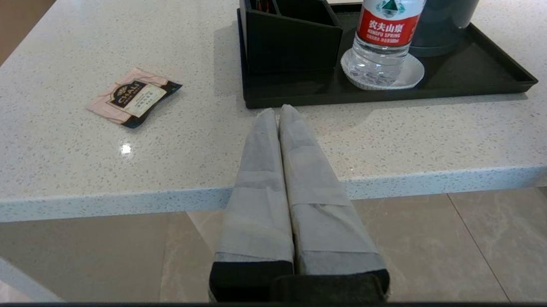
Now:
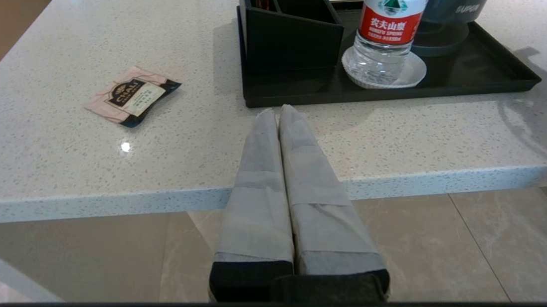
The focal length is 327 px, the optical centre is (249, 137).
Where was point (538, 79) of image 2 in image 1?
[535, 80]
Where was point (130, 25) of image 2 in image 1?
[131, 27]
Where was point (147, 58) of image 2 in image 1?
[148, 60]
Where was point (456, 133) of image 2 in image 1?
[454, 133]
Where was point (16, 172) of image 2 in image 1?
[19, 172]
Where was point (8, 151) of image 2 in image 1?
[11, 151]
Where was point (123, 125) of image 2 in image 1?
[124, 126]
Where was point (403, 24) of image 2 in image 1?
[401, 26]
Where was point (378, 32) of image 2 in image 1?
[376, 34]
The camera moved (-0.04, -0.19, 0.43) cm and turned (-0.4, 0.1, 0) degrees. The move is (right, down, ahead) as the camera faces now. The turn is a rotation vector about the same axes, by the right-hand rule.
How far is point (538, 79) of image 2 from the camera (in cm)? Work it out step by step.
Same point in image 1: (535, 80)
Lens distortion: small
Without the rotation = (535, 80) rotated by (0.4, -0.1, 0) degrees = (534, 78)
Parallax in x = 534 - 538 = -4 px, too small to triangulate
Depth ≈ 38.8 cm
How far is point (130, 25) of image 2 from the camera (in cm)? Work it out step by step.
Same point in image 1: (131, 27)
Lens distortion: small
Without the rotation = (131, 27) rotated by (0.4, -0.1, 0) degrees = (130, 24)
Parallax in y = 24 - 25 = -1 px, too small to triangulate
Depth ≈ 54.6 cm
